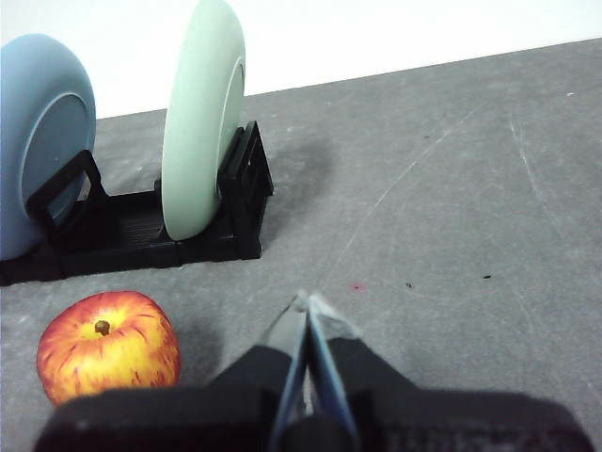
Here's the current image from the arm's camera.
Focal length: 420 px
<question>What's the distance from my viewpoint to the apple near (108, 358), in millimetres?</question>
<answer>209mm.</answer>
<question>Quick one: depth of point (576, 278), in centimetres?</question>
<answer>28.0cm.</answer>
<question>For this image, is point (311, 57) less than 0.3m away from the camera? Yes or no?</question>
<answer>No.</answer>
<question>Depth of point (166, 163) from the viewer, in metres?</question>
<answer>0.270m.</answer>
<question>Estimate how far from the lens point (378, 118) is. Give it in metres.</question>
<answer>0.569m.</answer>
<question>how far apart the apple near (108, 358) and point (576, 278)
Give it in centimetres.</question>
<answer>28.5cm.</answer>
